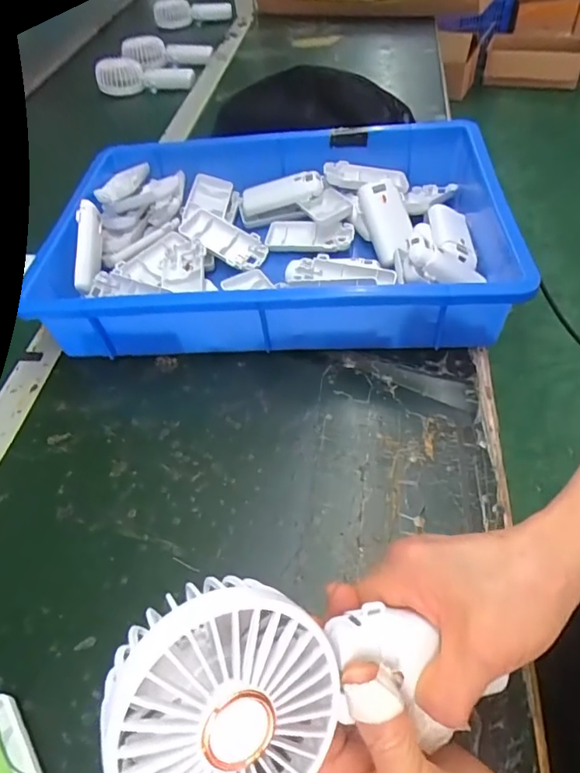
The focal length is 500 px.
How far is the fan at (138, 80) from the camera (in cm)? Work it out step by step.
Edge pixels: (95, 77), (195, 77)
Real size ~ 19.7 cm
Apparent size = 195 - 95 = 100 px
Depth = focal length * real size / apparent size = 500 * 19.7 / 100 = 98.5 cm
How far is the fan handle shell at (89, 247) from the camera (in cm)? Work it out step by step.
Edge pixels: (90, 200), (87, 294)
Real size ~ 9.3 cm
Apparent size = sqrt((90 - 87)**2 + (294 - 200)**2) = 94 px
Depth = focal length * real size / apparent size = 500 * 9.3 / 94 = 49.5 cm
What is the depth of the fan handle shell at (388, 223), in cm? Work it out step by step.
Edge pixels: (362, 185), (393, 265)
Real size ~ 8.9 cm
Apparent size = sqrt((393 - 362)**2 + (265 - 185)**2) = 86 px
Depth = focal length * real size / apparent size = 500 * 8.9 / 86 = 51.7 cm
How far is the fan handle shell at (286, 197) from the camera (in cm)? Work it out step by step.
Edge pixels: (241, 205), (322, 181)
Real size ~ 9.7 cm
Apparent size = sqrt((322 - 241)**2 + (205 - 181)**2) = 84 px
Depth = focal length * real size / apparent size = 500 * 9.7 / 84 = 57.7 cm
